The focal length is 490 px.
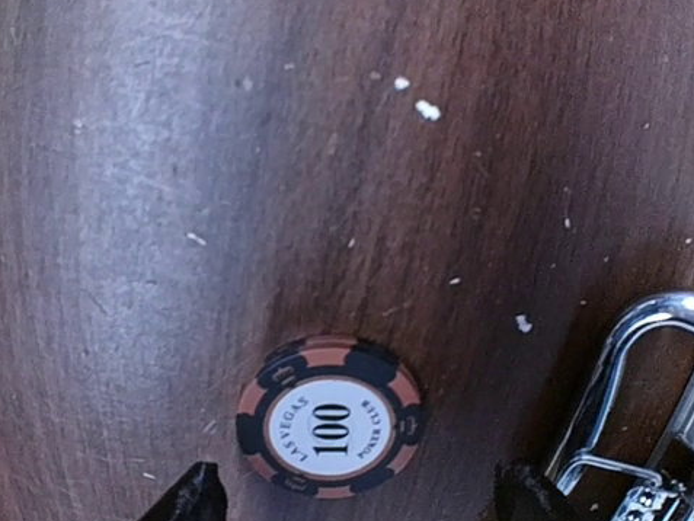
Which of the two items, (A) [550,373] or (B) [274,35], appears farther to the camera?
(A) [550,373]

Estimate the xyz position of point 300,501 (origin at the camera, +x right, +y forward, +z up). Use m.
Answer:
(-0.012, 0.115, -0.061)

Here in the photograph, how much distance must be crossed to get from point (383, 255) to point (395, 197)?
0.039 ft

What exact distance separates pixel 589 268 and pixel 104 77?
11.1 cm

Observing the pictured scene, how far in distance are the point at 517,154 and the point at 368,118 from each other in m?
0.03

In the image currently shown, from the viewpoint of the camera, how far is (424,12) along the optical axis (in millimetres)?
85

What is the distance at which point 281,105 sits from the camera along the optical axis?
0.09 m

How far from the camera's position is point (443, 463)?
4.47 inches

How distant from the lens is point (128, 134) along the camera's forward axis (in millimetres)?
89

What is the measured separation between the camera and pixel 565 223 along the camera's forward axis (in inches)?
3.85

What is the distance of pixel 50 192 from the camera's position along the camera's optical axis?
0.09m

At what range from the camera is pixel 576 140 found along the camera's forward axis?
0.305 ft

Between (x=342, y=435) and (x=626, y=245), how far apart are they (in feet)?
0.25

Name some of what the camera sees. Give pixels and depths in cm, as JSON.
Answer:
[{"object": "case handle", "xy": [600, 390], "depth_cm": 10.0}]

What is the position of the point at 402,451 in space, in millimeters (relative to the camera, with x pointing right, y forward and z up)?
(12, 104, -43)

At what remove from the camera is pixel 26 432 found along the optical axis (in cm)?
10.8
